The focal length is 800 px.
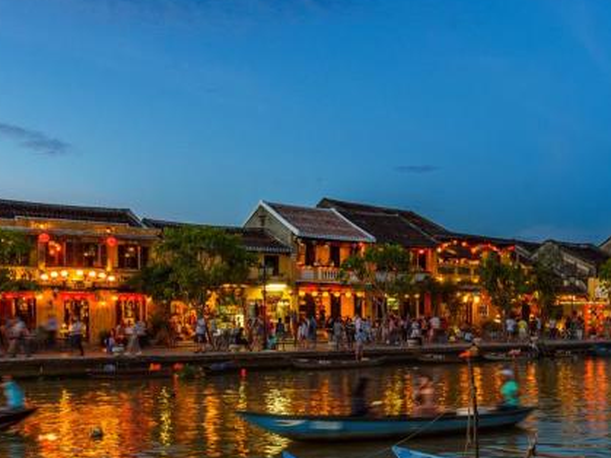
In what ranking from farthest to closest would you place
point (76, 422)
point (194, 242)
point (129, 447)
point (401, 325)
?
point (401, 325), point (194, 242), point (76, 422), point (129, 447)

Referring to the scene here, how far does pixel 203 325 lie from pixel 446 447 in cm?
2305

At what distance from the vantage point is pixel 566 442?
18229mm

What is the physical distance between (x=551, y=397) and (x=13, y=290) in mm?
24460

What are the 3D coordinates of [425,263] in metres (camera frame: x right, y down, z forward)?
(8.27, 2.47, 55.74)

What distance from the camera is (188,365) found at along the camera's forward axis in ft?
108

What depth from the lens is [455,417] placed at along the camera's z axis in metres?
18.0

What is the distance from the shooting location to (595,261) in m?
72.0

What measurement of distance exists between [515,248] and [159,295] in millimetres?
33526

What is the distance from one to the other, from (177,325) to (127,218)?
7.02 m

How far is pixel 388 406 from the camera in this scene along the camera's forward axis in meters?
24.5

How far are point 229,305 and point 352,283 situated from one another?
10.2m

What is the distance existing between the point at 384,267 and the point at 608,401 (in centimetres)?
2032

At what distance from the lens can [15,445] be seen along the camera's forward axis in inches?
666

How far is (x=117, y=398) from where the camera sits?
25321mm

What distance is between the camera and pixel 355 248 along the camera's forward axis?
53092mm

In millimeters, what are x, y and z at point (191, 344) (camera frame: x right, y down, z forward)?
(-6010, 6144, 41544)

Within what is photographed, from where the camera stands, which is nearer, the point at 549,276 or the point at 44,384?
the point at 44,384

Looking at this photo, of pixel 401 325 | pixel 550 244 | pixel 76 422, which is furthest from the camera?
pixel 550 244

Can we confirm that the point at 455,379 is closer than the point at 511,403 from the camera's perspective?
No

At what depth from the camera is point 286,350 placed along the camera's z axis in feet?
125

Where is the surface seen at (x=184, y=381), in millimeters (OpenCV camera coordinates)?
(-4731, 5964, 30644)
